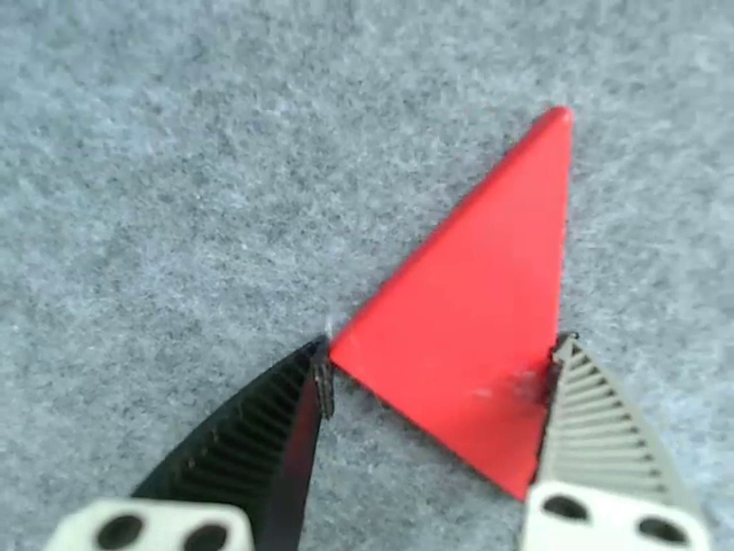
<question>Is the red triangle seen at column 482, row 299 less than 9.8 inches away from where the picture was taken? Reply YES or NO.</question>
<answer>YES</answer>
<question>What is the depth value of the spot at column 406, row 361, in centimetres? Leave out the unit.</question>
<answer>11.4</answer>
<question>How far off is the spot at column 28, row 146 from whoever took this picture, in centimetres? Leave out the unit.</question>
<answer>10.2</answer>
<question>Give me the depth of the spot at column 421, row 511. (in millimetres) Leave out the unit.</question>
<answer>136</answer>
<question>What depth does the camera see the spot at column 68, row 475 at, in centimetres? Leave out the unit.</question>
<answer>13.9</answer>
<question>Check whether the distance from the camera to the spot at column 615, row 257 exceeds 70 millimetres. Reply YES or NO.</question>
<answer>YES</answer>
